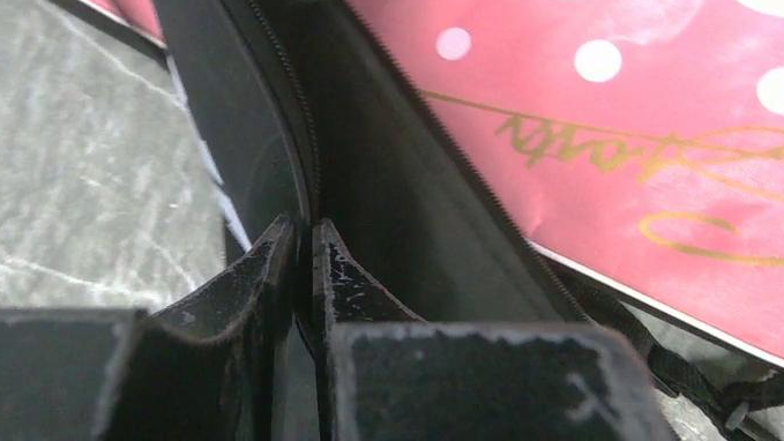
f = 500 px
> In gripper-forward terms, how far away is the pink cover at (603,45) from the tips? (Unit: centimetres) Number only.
9.2
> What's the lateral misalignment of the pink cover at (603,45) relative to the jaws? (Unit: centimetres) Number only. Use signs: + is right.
12.2
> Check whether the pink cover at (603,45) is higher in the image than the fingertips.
yes
